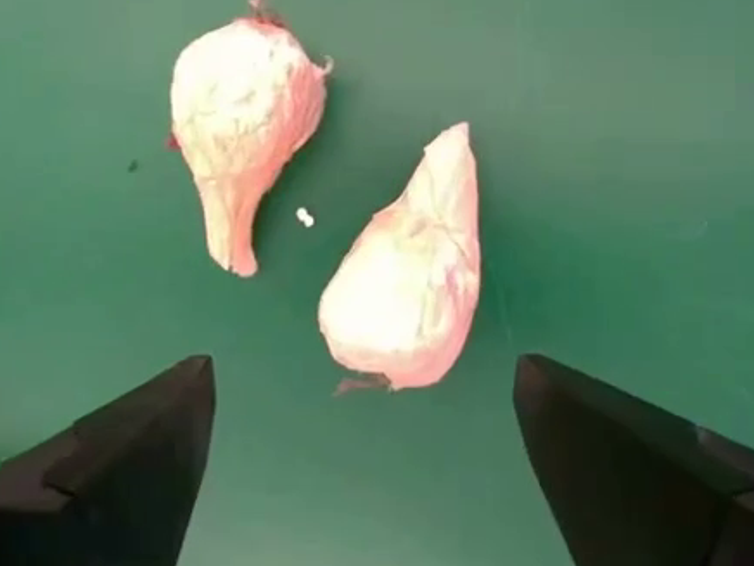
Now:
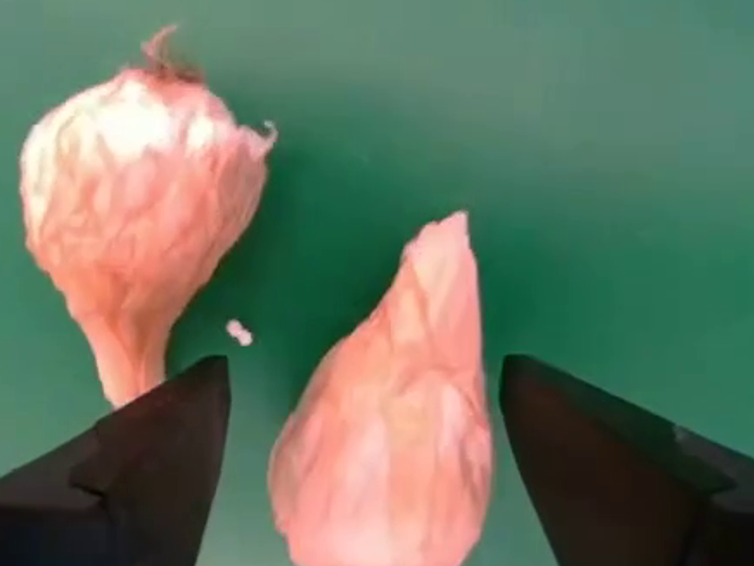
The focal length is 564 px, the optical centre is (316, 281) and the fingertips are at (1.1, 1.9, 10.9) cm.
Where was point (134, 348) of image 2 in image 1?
[232, 210]
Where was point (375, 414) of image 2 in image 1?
[389, 248]
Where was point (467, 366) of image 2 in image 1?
[463, 230]
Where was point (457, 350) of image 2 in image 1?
[454, 218]
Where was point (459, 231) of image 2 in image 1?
[461, 134]
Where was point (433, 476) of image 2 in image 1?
[426, 287]
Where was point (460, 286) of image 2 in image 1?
[460, 175]
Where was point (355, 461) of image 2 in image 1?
[372, 275]
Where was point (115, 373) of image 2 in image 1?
[217, 231]
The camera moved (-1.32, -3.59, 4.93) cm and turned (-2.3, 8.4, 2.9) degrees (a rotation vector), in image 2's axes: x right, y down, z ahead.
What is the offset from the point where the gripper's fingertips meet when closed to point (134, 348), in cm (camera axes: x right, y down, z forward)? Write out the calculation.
In image 1: (232, 210)
Lens distortion: small
Without the rotation = (232, 210) rotated by (2.3, -8.4, -2.9) degrees = (140, 191)
Disparity in y = 191 − 348 = -157 px
Pixels from centre = 191 − 281 = -90 px
Depth = (focal length × move down − pixels from centre × move ahead) ÷ disparity = (564 × (-3.59) − (-90) × 4.93) ÷ (-157) = (-2024.76 − (-443.7)) ÷ (-157) = -1581.06 ÷ (-157) = 10.1 cm
Right of the camera = (x − centre x) × depth ÷ focal length = (134 − 316) × 10.1 ÷ 564 = -3.3 cm
Down from the camera = (y − centre y) × depth ÷ focal length = (348 − 281) × 10.1 ÷ 564 = 1.2 cm
From the fingertips = (right, down, depth) − fingertips = (-3.3, 1.2, 10.1) − (1.1, 1.9, 10.9) = (-4.4, -0.7, -0.8) cm
Between the fingers? maybe
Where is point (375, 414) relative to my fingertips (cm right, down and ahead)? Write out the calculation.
In image 1: (389, 248)
Lens distortion: small
Without the rotation = (389, 248) rotated by (2.3, -8.4, -2.9) degrees = (304, 224)
Disparity in y = 224 − 414 = -190 px
Pixels from centre = 224 − 281 = -57 px
Depth = (focal length × move down − pixels from centre × move ahead) ÷ disparity = (564 × (-3.59) − (-57) × 4.93) ÷ (-190) = (-2024.76 − (-281.01)) ÷ (-190) = -1743.75 ÷ (-190) = 9.2 cm
Right of the camera = (x − centre x) × depth ÷ focal length = (375 − 316) × 9.2 ÷ 564 = 1.0 cm
Down from the camera = (y − centre y) × depth ÷ focal length = (414 − 281) × 9.2 ÷ 564 = 2.2 cm
From the fingertips = (right, down, depth) − fingertips = (1.0, 2.2, 9.2) − (1.1, 1.9, 10.9) = (-0.1, 0.3, -1.7) cm
Between the fingers? yes
